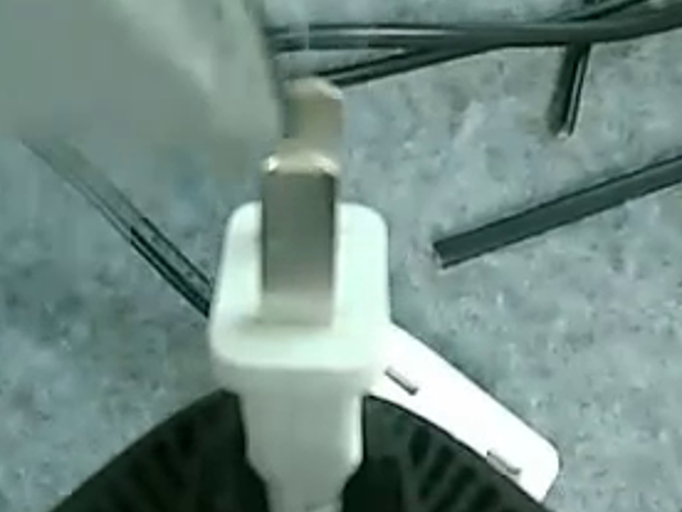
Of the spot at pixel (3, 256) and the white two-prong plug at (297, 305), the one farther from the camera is the spot at pixel (3, 256).
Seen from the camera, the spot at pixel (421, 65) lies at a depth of twenty-two centimetres.
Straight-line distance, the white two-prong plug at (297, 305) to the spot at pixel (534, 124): fourteen centimetres.
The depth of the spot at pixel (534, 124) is twenty-two centimetres.
